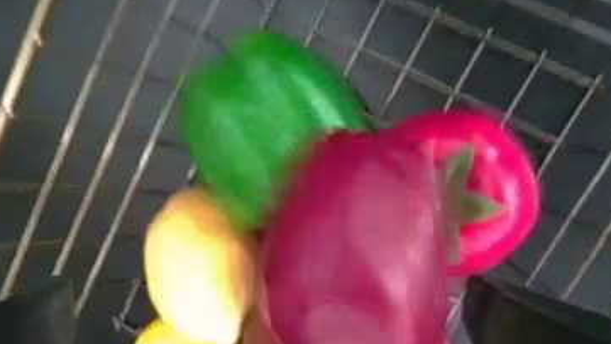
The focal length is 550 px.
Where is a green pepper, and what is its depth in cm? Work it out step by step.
Pixel: (259, 109)
Endpoints: (198, 173), (325, 59)
Size in the image = √((325 − 198)² + (173 − 59)²) = 171 px
Real size ≈ 7.1 cm
Depth = focal length × real size ÷ size in the image = 550 × 7.1 ÷ 171 = 22.8 cm
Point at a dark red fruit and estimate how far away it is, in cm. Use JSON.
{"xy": [352, 297], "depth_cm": 17.8}
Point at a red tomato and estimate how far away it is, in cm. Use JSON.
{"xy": [496, 187], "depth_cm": 19.6}
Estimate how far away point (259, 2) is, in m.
0.291
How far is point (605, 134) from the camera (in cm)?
24.3
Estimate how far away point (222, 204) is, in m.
0.238
